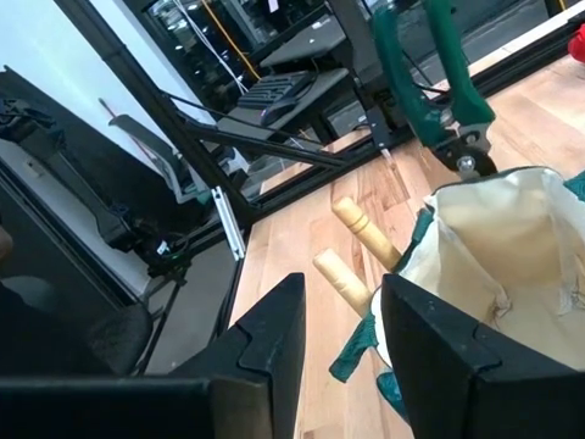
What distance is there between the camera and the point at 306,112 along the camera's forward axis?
43.45 inches

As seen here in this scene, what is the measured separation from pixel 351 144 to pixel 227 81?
10.102ft

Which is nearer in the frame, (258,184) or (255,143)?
(255,143)

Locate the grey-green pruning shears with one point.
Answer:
(455, 83)

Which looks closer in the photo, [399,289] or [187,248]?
[399,289]

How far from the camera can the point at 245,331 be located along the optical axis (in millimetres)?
71

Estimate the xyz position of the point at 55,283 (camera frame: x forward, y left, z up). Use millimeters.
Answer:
(2584, 1514, -409)

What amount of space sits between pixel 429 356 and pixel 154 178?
3.518 m

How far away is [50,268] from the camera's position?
2605 mm

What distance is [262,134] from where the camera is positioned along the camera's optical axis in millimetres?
1103

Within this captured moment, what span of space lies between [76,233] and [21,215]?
360 millimetres

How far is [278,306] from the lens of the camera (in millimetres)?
82

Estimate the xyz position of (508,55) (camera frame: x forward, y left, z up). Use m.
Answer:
(0.732, -0.415, 0.314)

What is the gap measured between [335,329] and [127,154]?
3.278 m

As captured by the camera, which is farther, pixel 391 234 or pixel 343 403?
pixel 391 234

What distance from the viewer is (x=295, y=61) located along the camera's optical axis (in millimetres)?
1325

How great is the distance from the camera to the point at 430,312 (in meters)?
0.077

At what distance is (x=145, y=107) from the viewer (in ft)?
2.298
